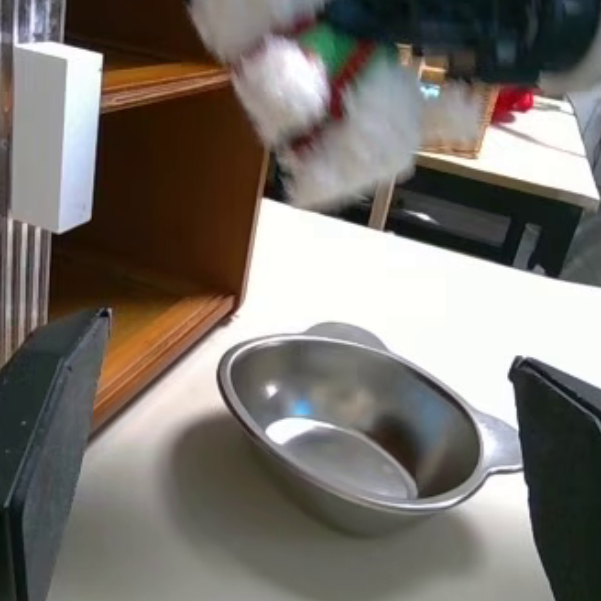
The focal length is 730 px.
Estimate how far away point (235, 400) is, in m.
0.334
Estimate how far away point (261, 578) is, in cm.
30.3
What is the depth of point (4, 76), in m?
0.202
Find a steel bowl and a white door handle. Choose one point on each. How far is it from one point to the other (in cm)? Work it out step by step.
Steel bowl: pixel (363, 435), depth ≈ 40.1 cm
White door handle: pixel (55, 136), depth ≈ 20.5 cm
Offset across the image ≈ 16.6 cm
Depth offset = 40.1 − 20.5 = 19.6 cm
Total distance = √(offset across the image² + depth offset²) = √(16.6² + 19.6²) = 25.7 cm
